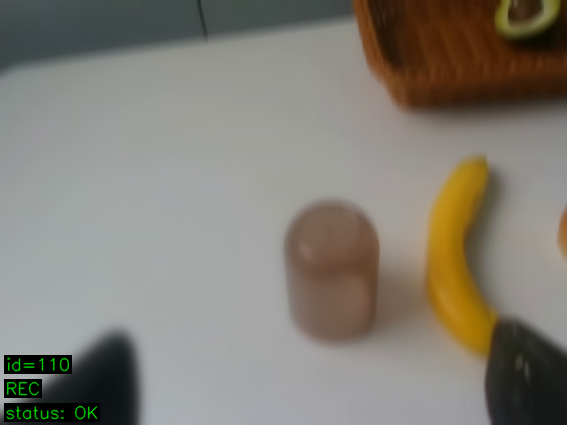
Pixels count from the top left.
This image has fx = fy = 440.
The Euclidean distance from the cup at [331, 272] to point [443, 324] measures 12.6 centimeters.
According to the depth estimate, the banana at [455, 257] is 35.8 centimeters from the camera.
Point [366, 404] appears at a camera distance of 32.7 centimeters.
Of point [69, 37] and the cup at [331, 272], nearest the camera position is the cup at [331, 272].
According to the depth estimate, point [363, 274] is 29.5 centimeters from the camera.
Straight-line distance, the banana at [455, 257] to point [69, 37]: 77.7 centimeters.
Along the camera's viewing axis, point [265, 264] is 40.9 centimeters out.
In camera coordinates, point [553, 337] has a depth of 35.0 centimeters.
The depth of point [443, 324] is 34.9 centimeters.
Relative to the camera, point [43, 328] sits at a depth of 38.3 centimeters.
